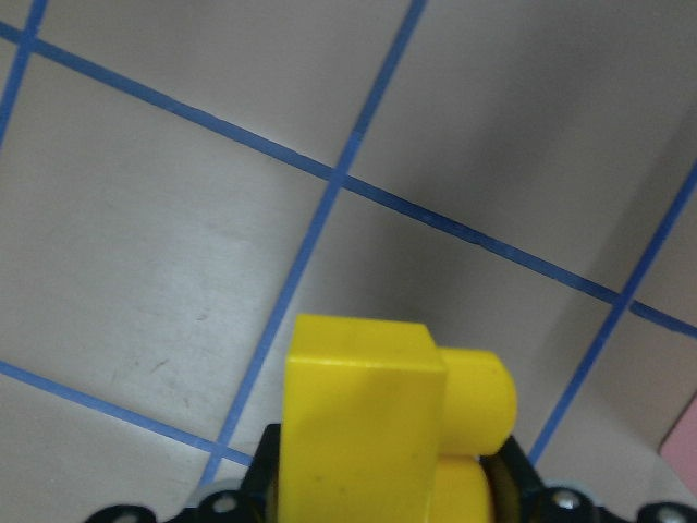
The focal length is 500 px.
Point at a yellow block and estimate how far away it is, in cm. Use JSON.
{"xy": [364, 378], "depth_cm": 10.9}
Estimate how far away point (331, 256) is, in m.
0.383
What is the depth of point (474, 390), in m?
0.125
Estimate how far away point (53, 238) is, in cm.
38.0
